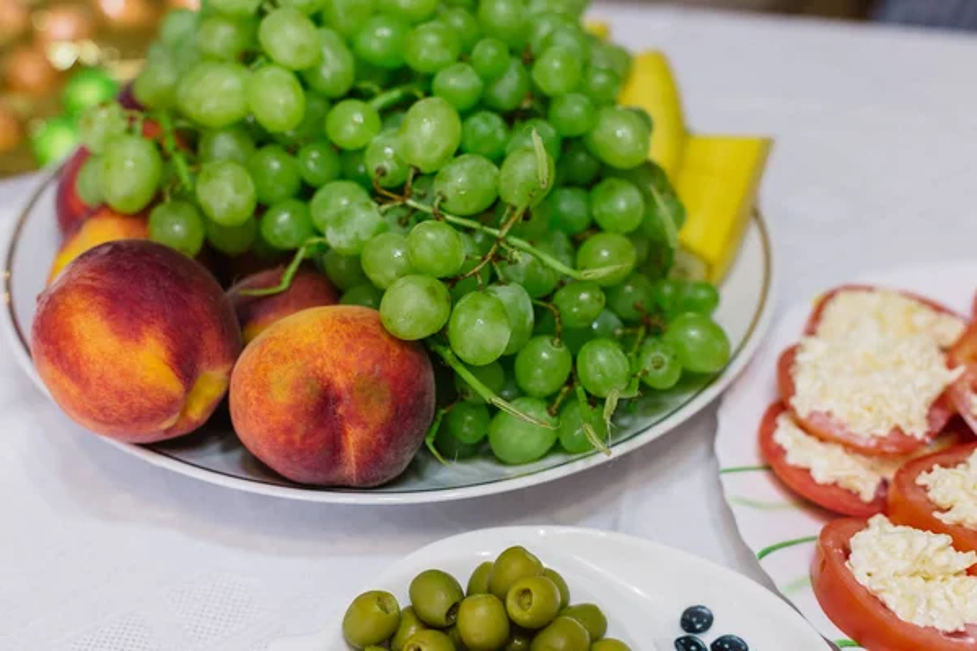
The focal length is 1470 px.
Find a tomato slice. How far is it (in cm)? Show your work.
Location: (847, 435)
Edges: (780, 396), (932, 440)
Apparent size = √((932 − 780)² + (440 − 396)²) = 158 px
True size ≈ 5.5 cm
Distance from the camera = focal length × true size ÷ apparent size = 1470 × 5.5 ÷ 158 = 51.2 cm
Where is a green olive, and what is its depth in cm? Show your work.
Location: (435, 598)
Edges: (427, 570), (443, 627)
Apparent size = √((443 − 427)² + (627 − 570)²) = 59 px
True size ≈ 1.8 cm
Distance from the camera = focal length × true size ÷ apparent size = 1470 × 1.8 ÷ 59 = 44.8 cm
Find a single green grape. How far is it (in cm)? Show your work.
Location: (129, 173)
Edges: (126, 214), (134, 135)
Apparent size = √((134 − 126)² + (214 − 135)²) = 79 px
True size ≈ 2.9 cm
Distance from the camera = focal length × true size ÷ apparent size = 1470 × 2.9 ÷ 79 = 54.0 cm
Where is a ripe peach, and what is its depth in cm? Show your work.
Location: (135, 342)
Edges: (41, 295), (227, 386)
Apparent size = √((227 − 41)² + (386 − 295)²) = 207 px
True size ≈ 6.9 cm
Distance from the camera = focal length × true size ÷ apparent size = 1470 × 6.9 ÷ 207 = 49.0 cm
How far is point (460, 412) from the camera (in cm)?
50.8
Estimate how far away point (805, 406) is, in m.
0.519
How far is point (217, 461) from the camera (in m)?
0.507
